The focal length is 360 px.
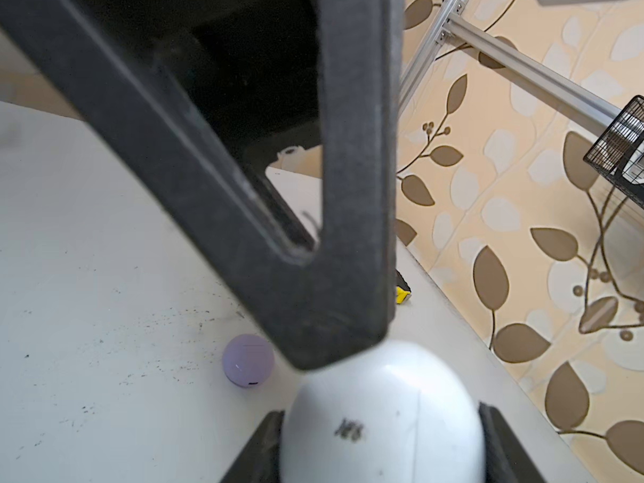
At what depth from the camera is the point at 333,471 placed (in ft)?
0.26

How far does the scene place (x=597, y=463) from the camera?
1.674ft

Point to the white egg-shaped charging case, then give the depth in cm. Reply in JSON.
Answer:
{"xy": [380, 459], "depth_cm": 7.7}

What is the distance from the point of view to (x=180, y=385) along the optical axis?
334mm

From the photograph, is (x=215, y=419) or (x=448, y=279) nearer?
(x=215, y=419)

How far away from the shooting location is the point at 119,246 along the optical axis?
1.382 feet

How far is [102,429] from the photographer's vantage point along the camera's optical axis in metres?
0.29

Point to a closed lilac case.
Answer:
(248, 366)

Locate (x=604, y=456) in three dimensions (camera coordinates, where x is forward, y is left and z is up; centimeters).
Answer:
(50.5, -43.7, -31.0)

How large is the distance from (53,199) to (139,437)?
27.3 centimetres

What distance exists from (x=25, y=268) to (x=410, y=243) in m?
0.66

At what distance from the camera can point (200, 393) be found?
0.34 meters

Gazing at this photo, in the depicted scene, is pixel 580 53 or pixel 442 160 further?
pixel 442 160

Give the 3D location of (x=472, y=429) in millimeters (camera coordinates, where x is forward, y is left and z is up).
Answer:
(81, -35, -41)

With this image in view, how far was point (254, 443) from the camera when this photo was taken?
8.5 cm

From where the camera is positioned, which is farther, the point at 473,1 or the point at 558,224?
the point at 473,1

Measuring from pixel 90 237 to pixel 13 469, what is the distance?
21.5 cm

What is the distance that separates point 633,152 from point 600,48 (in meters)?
0.28

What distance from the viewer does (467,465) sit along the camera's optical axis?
77mm
